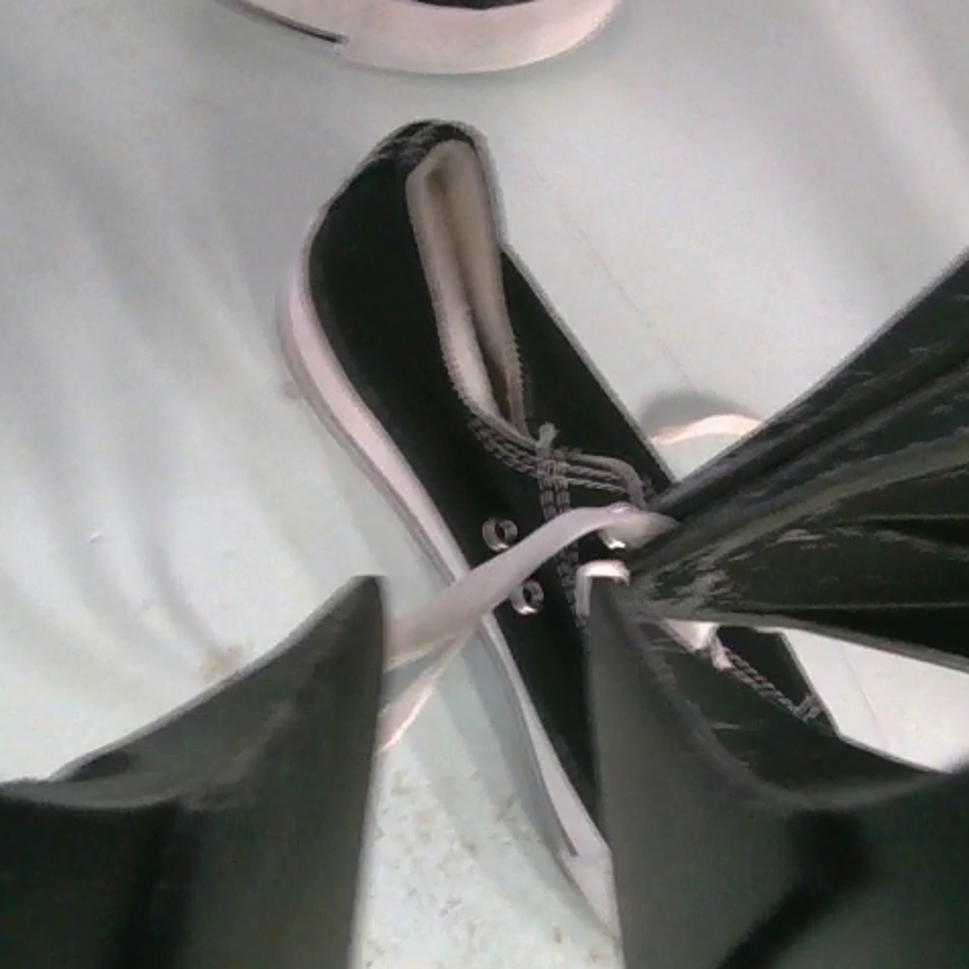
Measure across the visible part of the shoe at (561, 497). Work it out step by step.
Real span: about 6.3 cm
Edge pixels: (439, 565), (651, 448)
Apparent span = sqrt((651 - 439)^2 + (565 - 448)^2) = 242 px
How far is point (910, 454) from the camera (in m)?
0.111
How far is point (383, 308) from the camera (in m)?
0.194
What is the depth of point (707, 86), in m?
0.316
